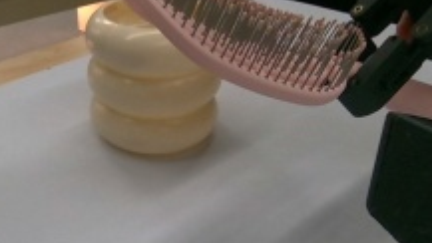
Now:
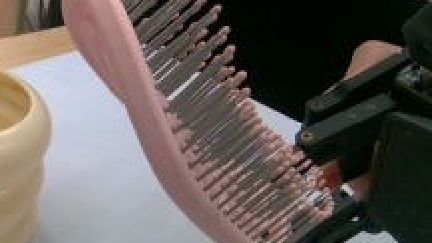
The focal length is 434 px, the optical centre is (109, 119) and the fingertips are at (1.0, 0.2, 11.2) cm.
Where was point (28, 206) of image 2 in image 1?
[209, 97]
